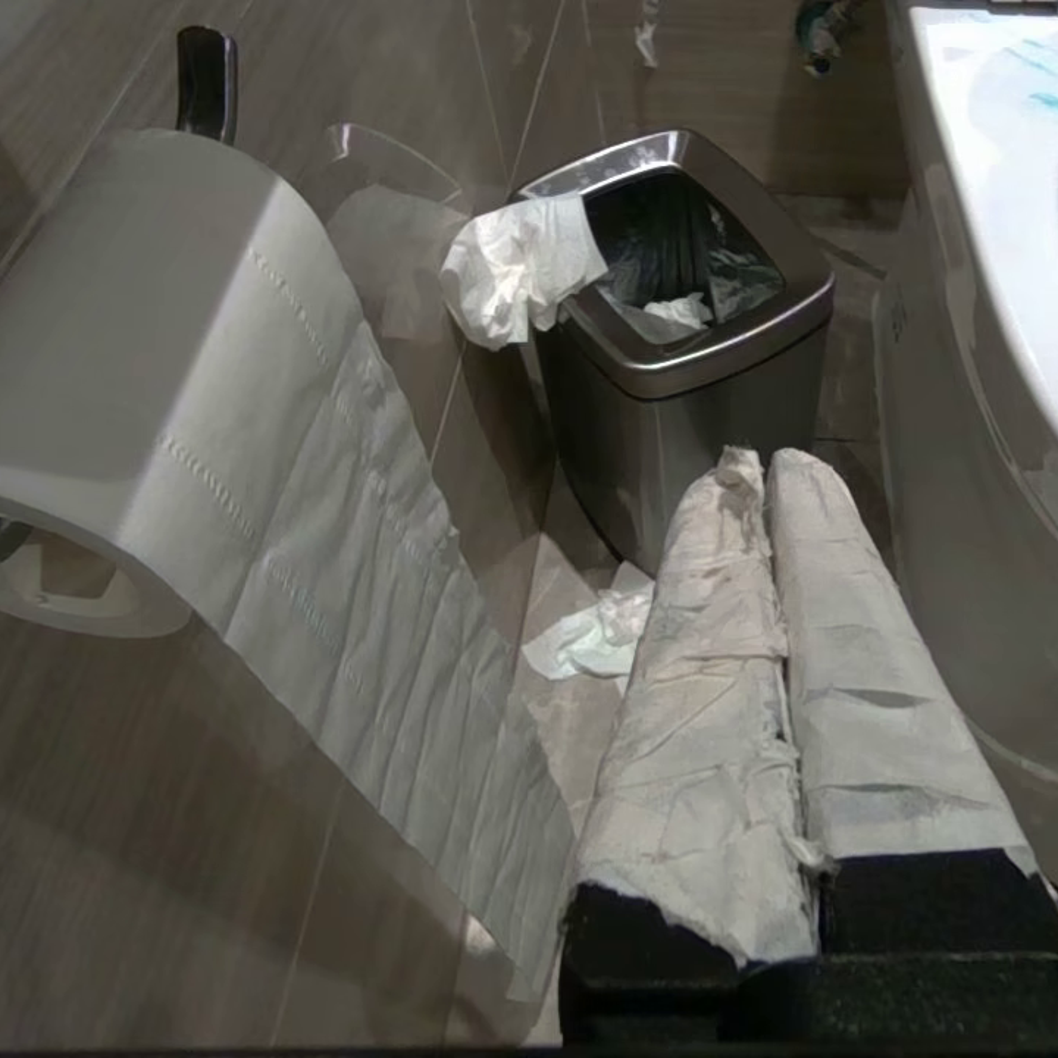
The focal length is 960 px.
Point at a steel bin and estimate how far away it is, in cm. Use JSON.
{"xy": [684, 354], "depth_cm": 62.8}
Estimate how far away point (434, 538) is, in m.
0.34
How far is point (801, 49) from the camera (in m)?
1.02
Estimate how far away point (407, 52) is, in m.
0.54
